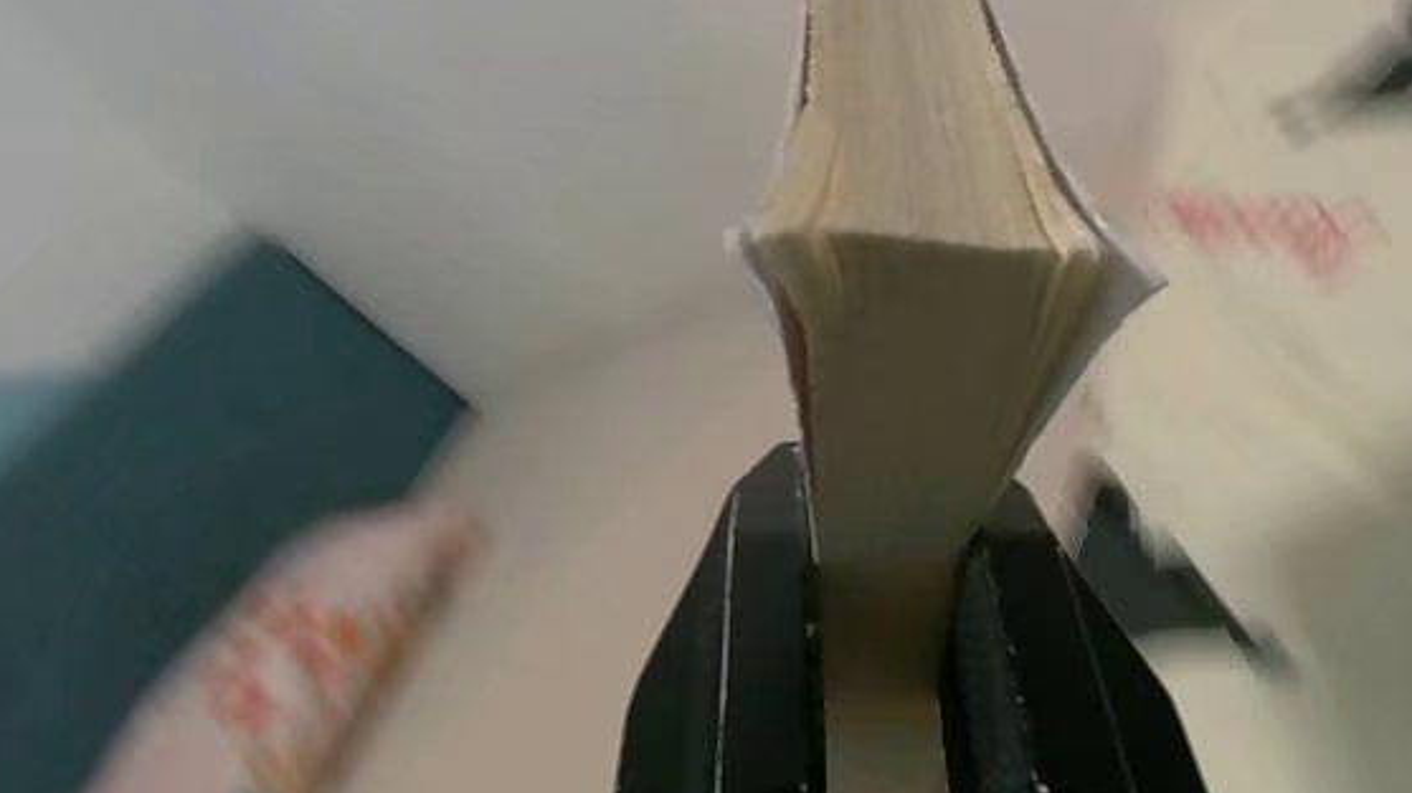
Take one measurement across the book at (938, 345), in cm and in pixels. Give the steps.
Real size ≈ 2.2 cm
Opposite edges: (789, 362), (1112, 327)
Apparent size = √((1112 - 789)² + (362 - 327)²) = 325 px
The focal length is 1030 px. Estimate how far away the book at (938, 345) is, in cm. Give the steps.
Depth = focal length · real size / apparent size = 1030 · 2.2 / 325 = 7.0 cm
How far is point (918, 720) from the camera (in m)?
0.086
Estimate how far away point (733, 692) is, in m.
0.067
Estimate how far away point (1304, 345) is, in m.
0.528
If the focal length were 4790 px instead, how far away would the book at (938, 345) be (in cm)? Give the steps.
Depth = focal length · real size / apparent size = 4790 · 2.2 / 325 = 32.4 cm
